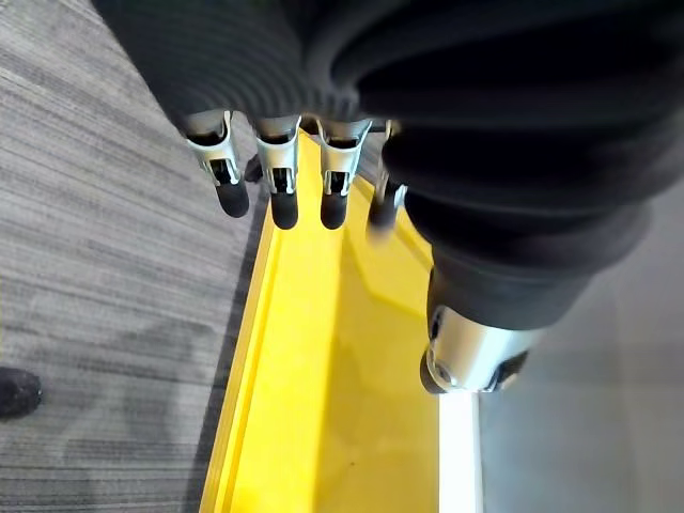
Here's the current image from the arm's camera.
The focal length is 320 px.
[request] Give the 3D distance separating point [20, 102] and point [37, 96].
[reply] 2.5 cm
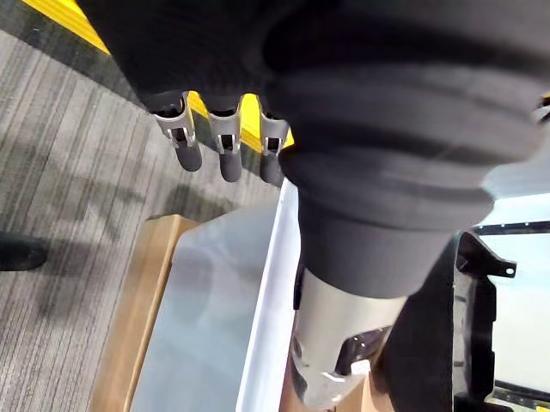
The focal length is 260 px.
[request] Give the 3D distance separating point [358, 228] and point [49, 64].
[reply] 68.2 cm
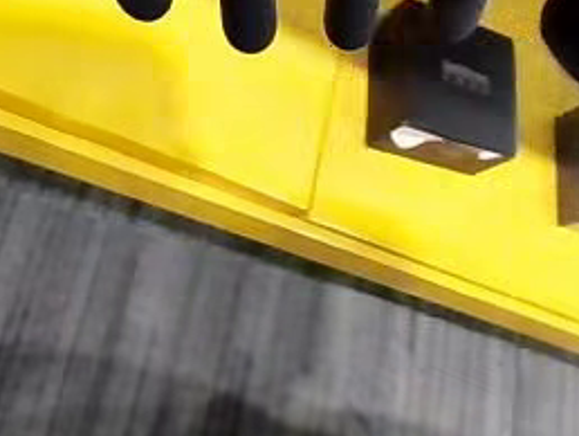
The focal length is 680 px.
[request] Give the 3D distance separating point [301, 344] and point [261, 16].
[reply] 48.7 cm
